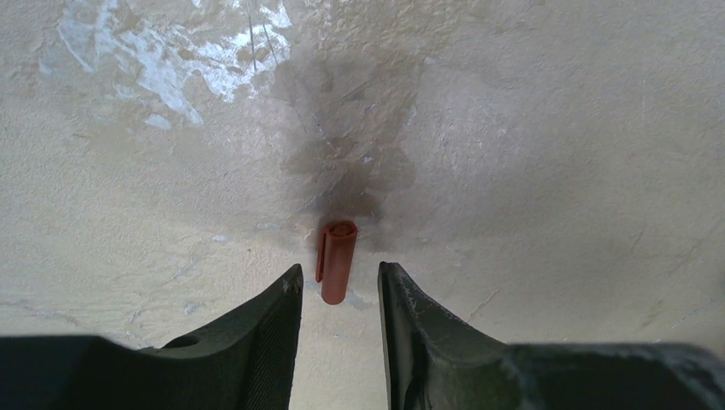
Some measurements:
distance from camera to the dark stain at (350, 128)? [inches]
4.9 in
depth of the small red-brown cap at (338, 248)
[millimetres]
149 mm
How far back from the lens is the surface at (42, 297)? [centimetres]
17.9 cm
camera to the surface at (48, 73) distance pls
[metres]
0.115 m
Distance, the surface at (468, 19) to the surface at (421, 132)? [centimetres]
3.7 cm
